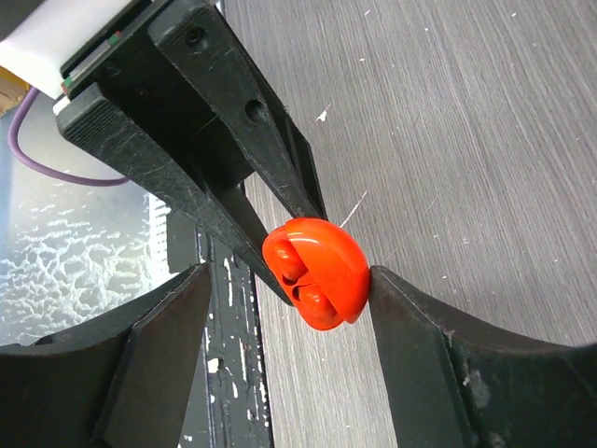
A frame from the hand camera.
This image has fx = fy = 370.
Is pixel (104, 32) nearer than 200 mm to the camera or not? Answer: yes
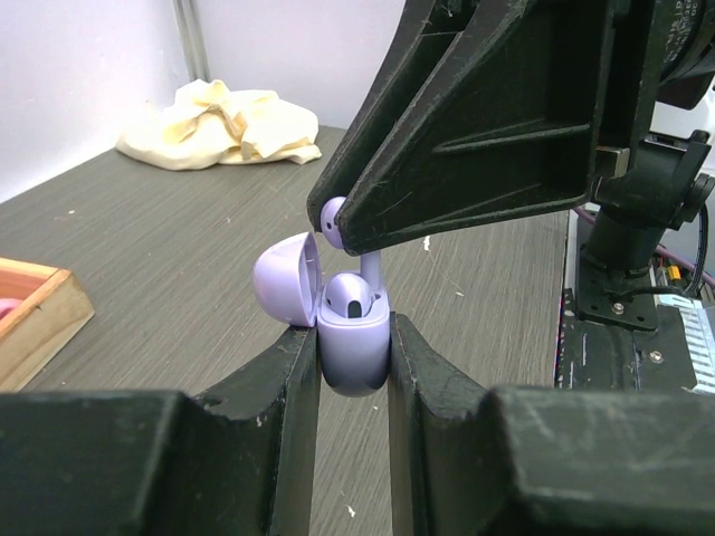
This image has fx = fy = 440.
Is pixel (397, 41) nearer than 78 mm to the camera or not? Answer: no
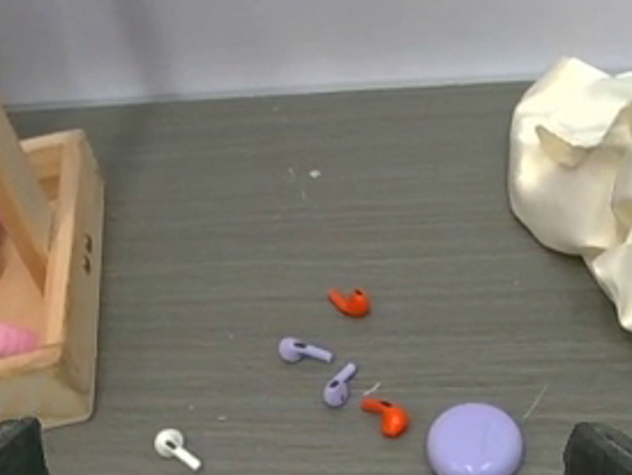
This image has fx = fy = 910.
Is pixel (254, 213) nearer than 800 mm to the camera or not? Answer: yes
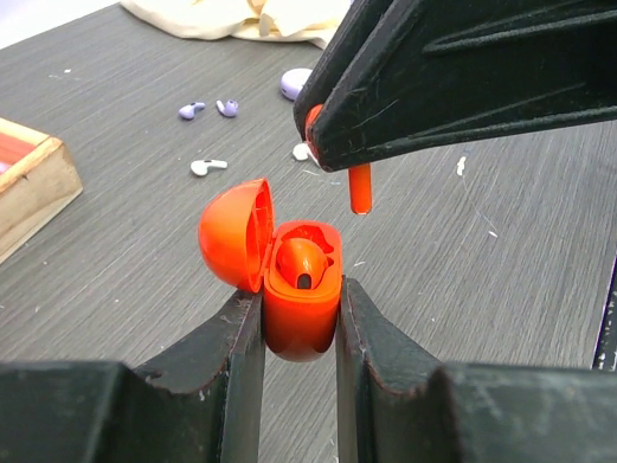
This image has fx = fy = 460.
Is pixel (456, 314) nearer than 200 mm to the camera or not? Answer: no
